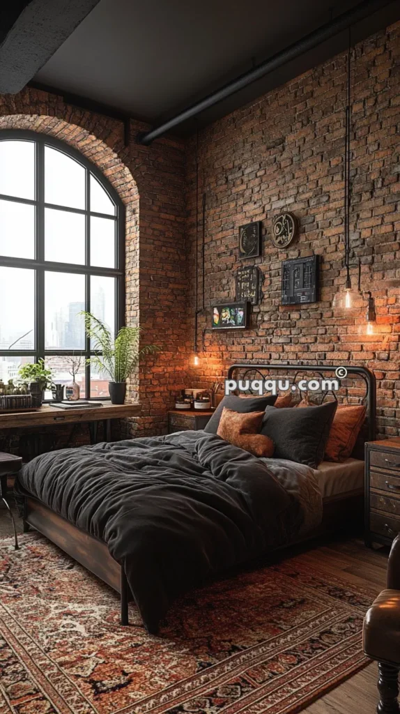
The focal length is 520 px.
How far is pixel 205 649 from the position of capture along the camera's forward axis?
2455 mm

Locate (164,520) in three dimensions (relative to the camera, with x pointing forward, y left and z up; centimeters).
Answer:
(272, 18, -85)

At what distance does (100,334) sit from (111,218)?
4.70ft

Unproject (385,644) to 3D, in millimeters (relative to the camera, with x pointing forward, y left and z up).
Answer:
(1721, -609, -943)

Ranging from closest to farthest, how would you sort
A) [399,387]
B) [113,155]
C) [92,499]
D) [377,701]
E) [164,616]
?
[377,701] < [164,616] < [92,499] < [399,387] < [113,155]

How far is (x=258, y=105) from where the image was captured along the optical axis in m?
5.52

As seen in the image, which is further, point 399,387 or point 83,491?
point 399,387

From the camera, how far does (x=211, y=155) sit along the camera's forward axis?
6164 millimetres

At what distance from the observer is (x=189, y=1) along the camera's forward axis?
13.1ft

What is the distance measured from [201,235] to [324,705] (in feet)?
16.8

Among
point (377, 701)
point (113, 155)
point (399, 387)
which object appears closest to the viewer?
point (377, 701)

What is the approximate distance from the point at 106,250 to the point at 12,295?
130 cm

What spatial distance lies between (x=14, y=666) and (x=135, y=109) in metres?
5.44

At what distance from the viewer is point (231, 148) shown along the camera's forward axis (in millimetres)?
5875

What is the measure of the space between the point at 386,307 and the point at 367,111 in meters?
1.68

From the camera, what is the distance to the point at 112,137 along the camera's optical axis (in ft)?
19.4

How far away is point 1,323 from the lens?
5.57 metres

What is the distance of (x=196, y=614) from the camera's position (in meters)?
2.80

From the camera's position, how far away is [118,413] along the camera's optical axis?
567cm

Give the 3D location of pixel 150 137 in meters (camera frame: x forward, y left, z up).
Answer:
(5.94, 0.56, 2.49)

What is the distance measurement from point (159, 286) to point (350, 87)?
9.67 ft

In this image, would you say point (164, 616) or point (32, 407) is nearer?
point (164, 616)
